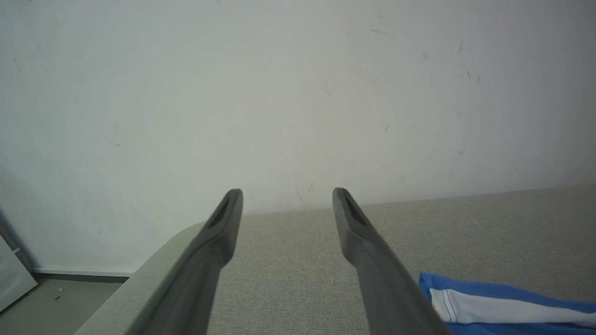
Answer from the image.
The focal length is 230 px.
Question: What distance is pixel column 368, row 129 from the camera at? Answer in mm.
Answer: Somewhere near 507 millimeters.

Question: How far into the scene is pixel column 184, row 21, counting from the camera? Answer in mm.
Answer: Roughly 498 millimeters.

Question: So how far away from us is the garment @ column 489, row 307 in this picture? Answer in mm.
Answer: The camera is 183 millimeters from the garment @ column 489, row 307.

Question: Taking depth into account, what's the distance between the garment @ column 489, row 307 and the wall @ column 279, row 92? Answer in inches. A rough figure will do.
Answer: Roughly 19 inches.

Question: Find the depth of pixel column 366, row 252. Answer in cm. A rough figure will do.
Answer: Looks like 7 centimeters.

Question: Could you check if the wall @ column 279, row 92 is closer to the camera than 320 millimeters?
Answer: no

